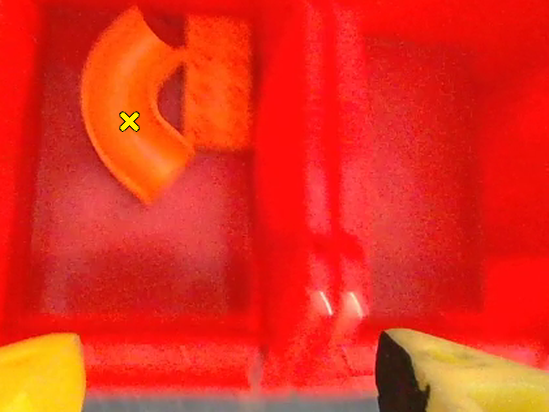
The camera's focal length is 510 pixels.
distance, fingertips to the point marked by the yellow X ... 14.3 cm
